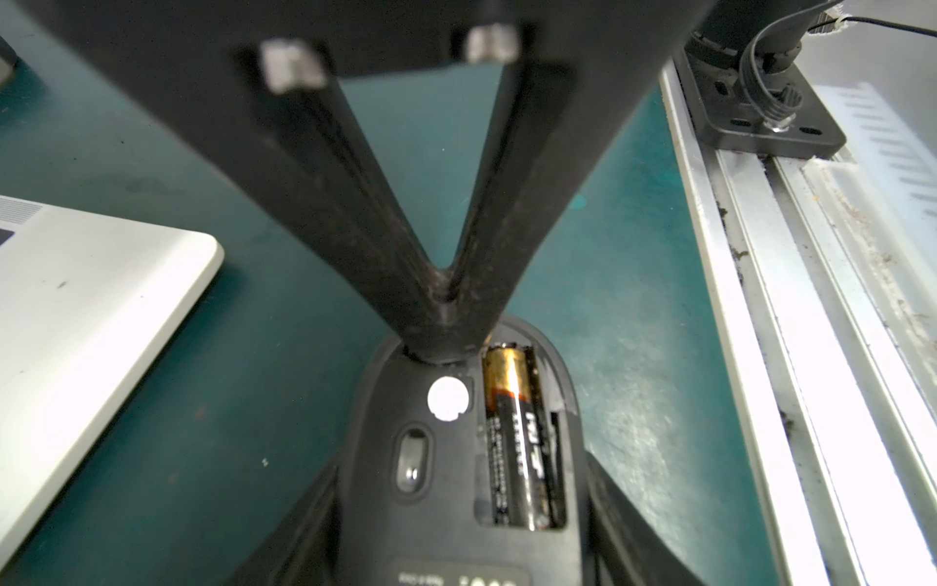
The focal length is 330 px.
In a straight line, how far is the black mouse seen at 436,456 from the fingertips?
I'd put it at 2.9 cm.

